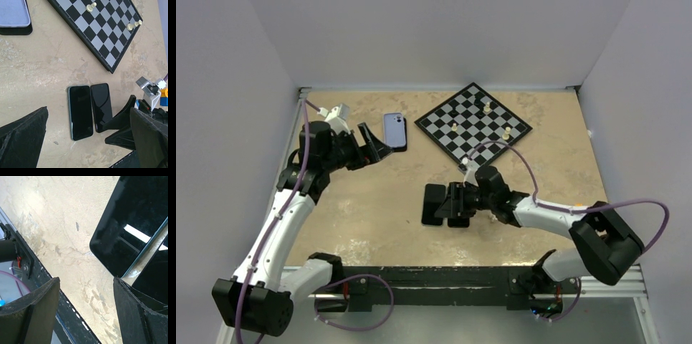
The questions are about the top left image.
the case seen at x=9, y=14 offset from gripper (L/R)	Left: 17.6 centimetres
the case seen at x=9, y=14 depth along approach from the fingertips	24.0 centimetres
